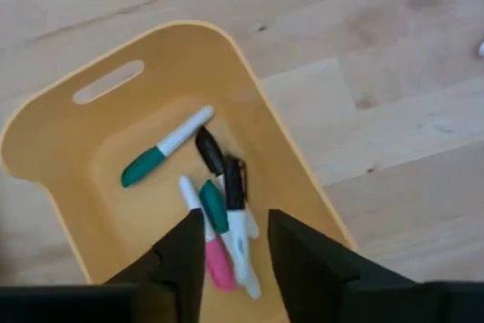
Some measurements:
1. What's the hand-relative offset to the yellow tray at column 48, row 138? [millimeters]
Left: 107mm, up: 11mm, forward: 79mm
2. How far is the fingertip position from the teal cap at column 143, row 165? [millimeters]
121mm
